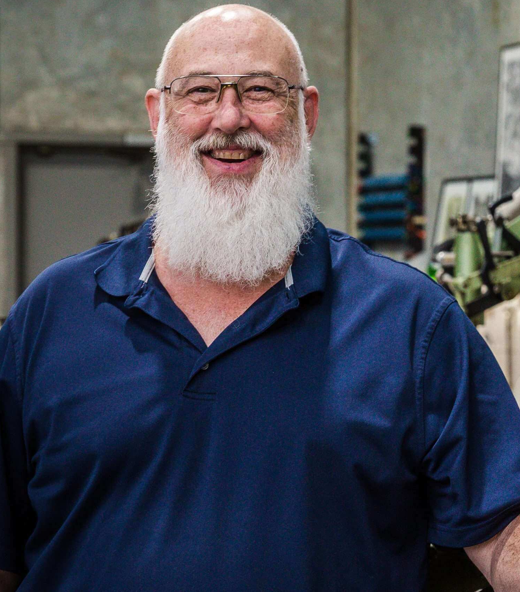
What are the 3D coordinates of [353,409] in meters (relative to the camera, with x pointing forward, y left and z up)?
(1.34, -0.12, -0.14)

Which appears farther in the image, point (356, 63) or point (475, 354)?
point (356, 63)

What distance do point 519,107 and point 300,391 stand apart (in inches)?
176

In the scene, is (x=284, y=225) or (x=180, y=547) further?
(x=284, y=225)

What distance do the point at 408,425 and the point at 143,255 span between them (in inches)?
19.0

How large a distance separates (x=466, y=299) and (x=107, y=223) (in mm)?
4709

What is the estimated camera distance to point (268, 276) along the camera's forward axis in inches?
59.7

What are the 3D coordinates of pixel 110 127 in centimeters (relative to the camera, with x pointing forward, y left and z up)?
(727, 103, 116)

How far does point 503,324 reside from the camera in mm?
4787

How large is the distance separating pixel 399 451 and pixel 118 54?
248 inches

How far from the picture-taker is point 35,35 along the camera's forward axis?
7110 mm

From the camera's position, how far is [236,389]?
136cm

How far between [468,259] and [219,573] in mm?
1893

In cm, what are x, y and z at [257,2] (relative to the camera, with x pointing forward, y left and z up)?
(747, 2, 205)

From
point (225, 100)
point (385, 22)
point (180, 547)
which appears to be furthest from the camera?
point (385, 22)

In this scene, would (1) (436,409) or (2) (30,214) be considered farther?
(2) (30,214)

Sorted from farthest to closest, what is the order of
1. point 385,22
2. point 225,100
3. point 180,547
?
point 385,22, point 225,100, point 180,547

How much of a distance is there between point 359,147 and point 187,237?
20.2 ft

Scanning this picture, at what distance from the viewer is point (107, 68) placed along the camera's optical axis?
23.7ft

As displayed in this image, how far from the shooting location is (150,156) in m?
7.11

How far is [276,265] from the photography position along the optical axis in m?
1.52

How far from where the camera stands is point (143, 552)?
4.26 feet

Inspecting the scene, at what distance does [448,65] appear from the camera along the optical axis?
6.30 meters
